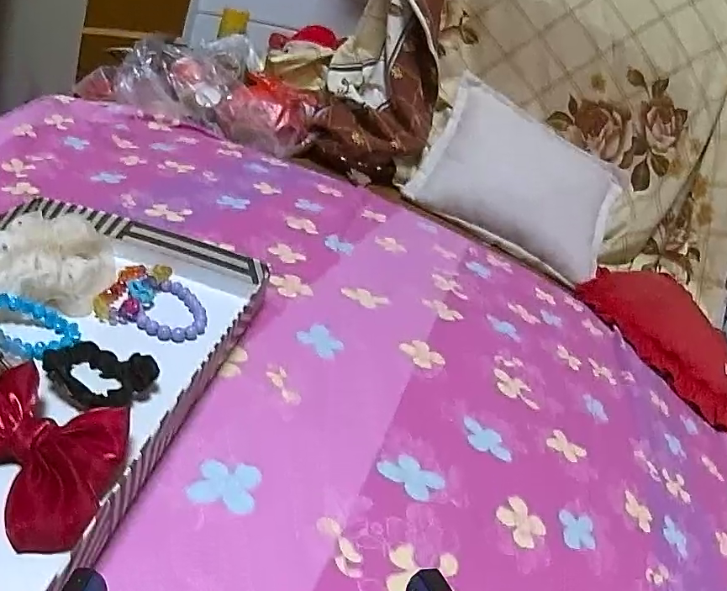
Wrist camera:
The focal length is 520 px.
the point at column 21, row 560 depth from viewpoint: 162 millimetres
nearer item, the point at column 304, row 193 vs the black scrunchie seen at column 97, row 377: the black scrunchie seen at column 97, row 377
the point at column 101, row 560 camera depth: 182 millimetres
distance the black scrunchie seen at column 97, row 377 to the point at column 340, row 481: 157 millimetres
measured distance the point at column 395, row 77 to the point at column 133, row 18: 751 millimetres
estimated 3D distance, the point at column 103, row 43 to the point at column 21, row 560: 1472 millimetres
